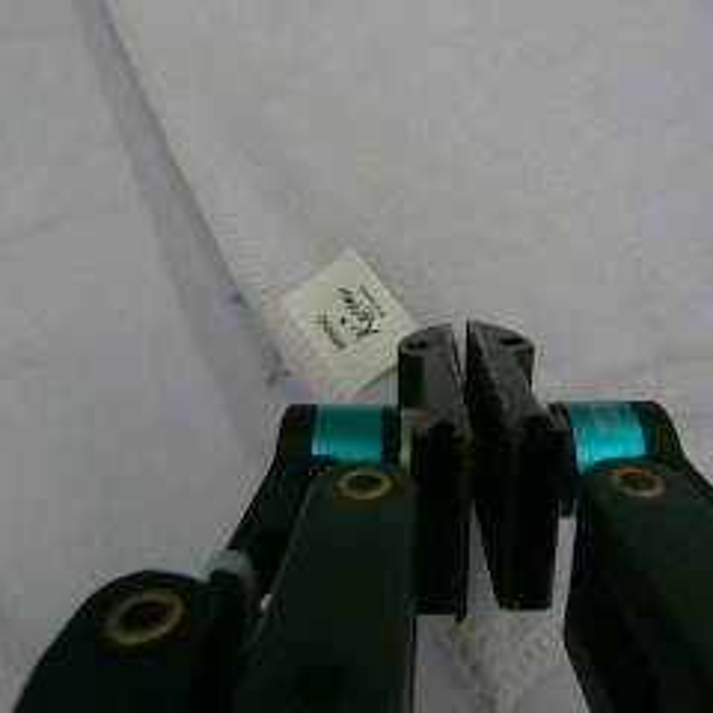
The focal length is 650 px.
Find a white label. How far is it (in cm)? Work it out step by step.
Pixel: (352, 316)
Edge pixels: (316, 348), (387, 294)
Size in pixels = √((387 − 316)² + (348 − 294)²) = 89 px
Real size ≈ 2.2 cm
Depth = focal length × real size / size in pixels = 650 × 2.2 / 89 = 16.1 cm
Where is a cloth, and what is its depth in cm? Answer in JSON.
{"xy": [696, 185], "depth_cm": 16.6}
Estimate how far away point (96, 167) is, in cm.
18.8
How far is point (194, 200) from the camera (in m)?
0.178
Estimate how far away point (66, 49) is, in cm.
21.9
